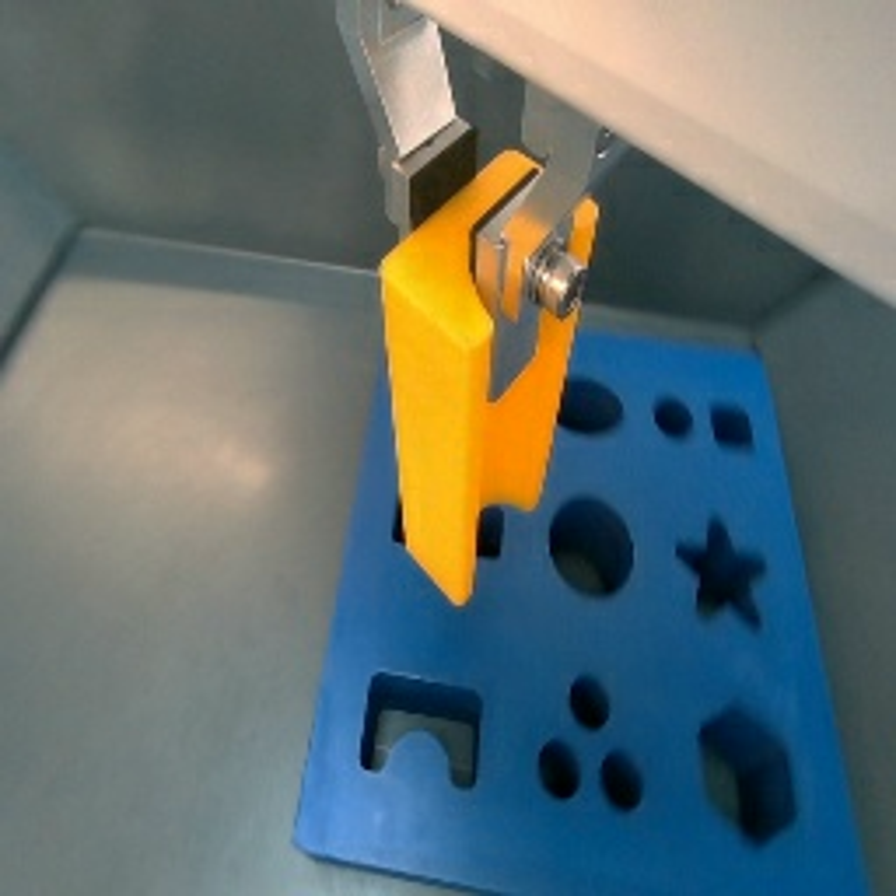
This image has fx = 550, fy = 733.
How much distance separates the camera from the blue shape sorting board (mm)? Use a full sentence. The image puts the blue shape sorting board at a depth of 243 millimetres.
